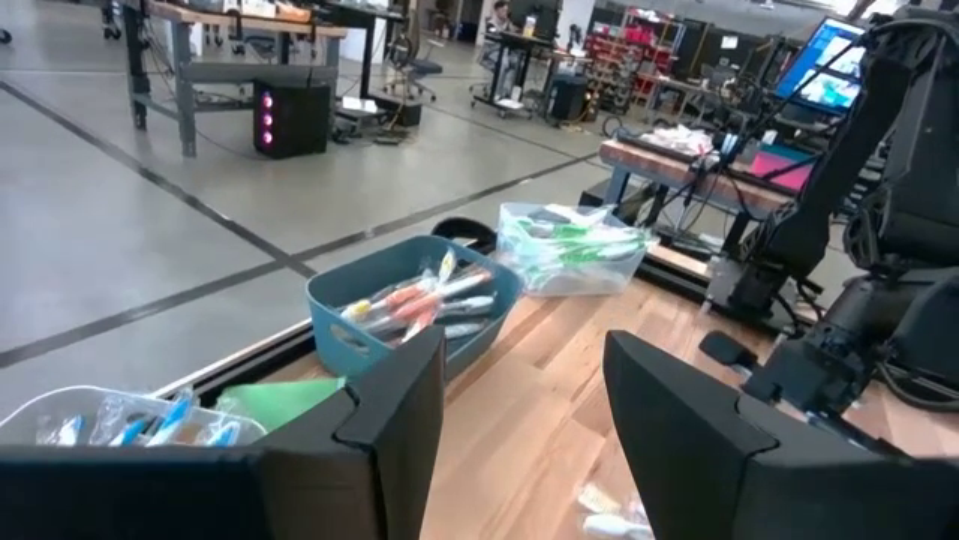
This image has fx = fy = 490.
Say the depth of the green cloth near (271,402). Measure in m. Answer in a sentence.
The green cloth sits about 0.388 m away.

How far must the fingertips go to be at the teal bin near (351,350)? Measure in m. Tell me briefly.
About 0.329 m straight-line.

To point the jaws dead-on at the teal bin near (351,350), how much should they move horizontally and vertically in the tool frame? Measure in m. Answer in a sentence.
The sideways and vertical offset from the gripper's axis to the teal bin near (351,350) is 0.122 m to the left and 0.146 m down.

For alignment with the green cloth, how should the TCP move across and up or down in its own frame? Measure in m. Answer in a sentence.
Slide 0.180 m to the left and 0.174 m down.

